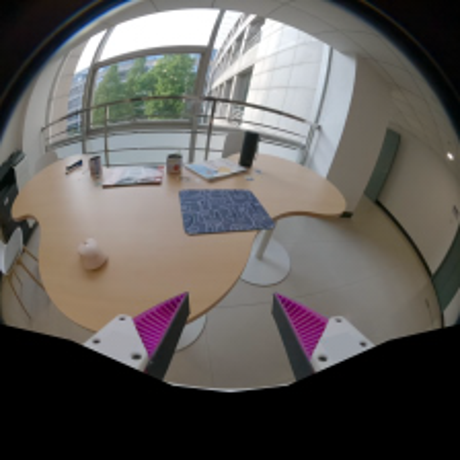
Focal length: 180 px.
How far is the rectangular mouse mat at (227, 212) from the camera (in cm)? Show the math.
True span ≈ 30.0 cm
Opposite edges: (181, 212), (265, 212)
Span in pixels = 265 - 181 = 84 px
Depth = focal length * true span / span in pixels = 180 * 30.0 / 84 = 64.3 cm
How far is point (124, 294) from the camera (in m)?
0.321
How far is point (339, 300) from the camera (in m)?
1.251
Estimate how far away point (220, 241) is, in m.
0.504
